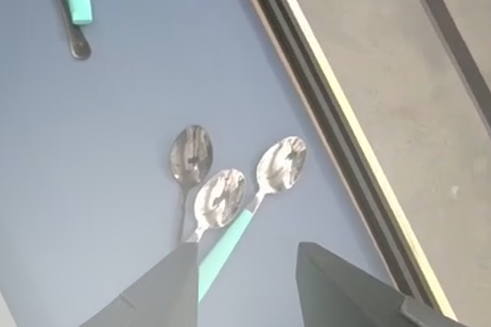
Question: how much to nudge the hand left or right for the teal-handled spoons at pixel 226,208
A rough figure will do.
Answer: 2 millimeters to the left

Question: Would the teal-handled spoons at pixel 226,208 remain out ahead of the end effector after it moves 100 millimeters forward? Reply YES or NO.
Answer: YES

